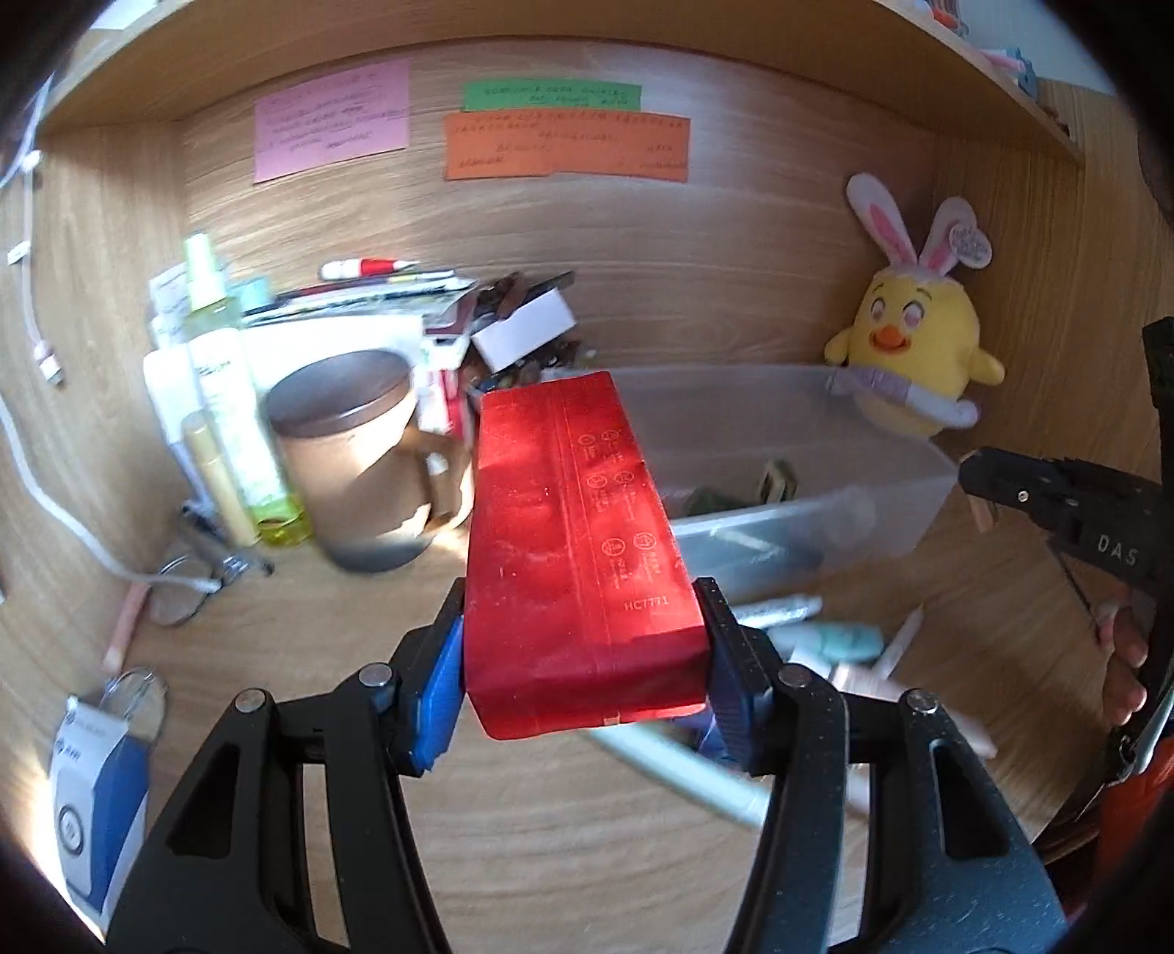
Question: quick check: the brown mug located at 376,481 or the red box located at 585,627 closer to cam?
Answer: red box

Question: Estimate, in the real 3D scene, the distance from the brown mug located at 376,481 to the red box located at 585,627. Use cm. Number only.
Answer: 17

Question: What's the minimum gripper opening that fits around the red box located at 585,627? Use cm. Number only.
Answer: 5

